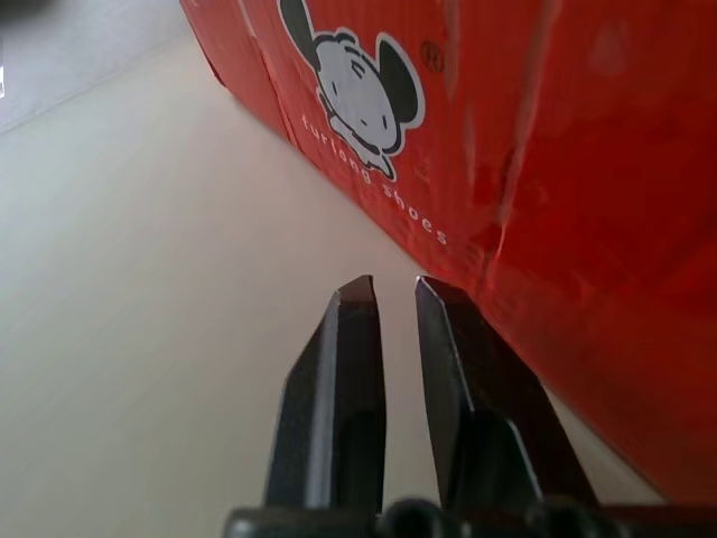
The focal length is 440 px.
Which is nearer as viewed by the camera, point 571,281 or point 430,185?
point 571,281

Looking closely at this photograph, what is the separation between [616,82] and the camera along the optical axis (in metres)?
0.063

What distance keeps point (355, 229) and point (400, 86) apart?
7.5 cm

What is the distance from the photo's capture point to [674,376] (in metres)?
0.079

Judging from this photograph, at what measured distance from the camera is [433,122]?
92mm

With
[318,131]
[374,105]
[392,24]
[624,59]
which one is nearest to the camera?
[624,59]

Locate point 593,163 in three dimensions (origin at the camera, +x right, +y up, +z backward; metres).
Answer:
(0.037, 0.017, -0.069)

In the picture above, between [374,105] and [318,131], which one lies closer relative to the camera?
[374,105]

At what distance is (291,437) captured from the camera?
6.2cm

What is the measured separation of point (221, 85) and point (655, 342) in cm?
23.1

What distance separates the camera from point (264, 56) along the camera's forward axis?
0.151 metres

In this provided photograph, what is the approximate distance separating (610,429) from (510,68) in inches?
3.56

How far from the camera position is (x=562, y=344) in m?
0.102

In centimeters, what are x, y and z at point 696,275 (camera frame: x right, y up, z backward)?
(5.2, -0.1, -6.7)

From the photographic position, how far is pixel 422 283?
3.74 inches

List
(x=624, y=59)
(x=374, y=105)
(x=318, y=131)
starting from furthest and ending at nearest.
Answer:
(x=318, y=131) → (x=374, y=105) → (x=624, y=59)

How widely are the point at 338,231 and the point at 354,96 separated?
0.200 ft

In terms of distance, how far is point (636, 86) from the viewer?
6.1 cm

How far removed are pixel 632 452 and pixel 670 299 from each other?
2.18 inches

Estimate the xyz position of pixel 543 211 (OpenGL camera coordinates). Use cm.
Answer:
(3.4, 1.1, -8.1)

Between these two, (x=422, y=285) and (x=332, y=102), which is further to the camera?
(x=332, y=102)

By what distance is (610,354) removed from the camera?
3.55 inches
